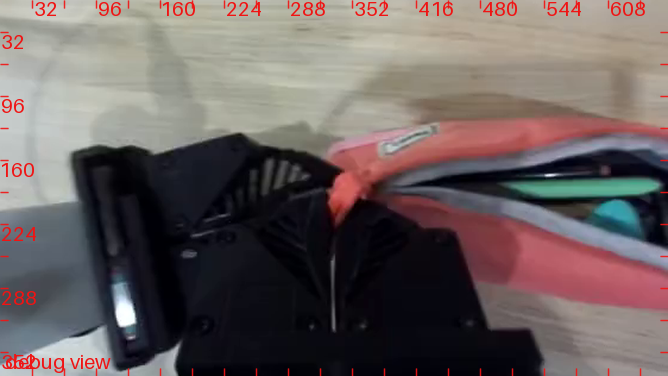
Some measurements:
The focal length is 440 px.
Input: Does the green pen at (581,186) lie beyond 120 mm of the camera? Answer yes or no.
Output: Yes
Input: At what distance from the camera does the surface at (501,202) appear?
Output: About 230 mm
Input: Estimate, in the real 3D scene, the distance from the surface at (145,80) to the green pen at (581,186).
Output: About 300 mm
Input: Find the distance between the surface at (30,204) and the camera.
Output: About 354 mm
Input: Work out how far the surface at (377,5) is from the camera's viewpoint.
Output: About 285 mm
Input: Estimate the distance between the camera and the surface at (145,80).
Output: About 323 mm
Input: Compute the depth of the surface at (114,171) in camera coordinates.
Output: About 190 mm
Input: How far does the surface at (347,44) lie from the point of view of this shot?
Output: About 292 mm
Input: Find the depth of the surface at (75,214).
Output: About 187 mm
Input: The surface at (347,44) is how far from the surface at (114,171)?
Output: About 172 mm
